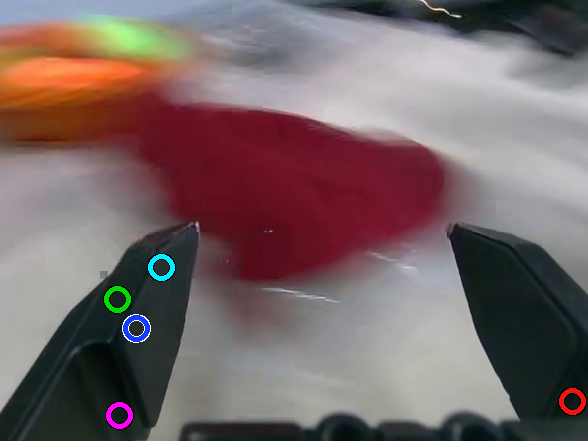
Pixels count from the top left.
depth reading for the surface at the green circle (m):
0.065
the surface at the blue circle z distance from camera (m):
0.064
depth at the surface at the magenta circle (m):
0.065
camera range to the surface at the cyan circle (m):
0.074
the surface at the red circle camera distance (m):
0.063
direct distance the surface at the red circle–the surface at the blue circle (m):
0.074
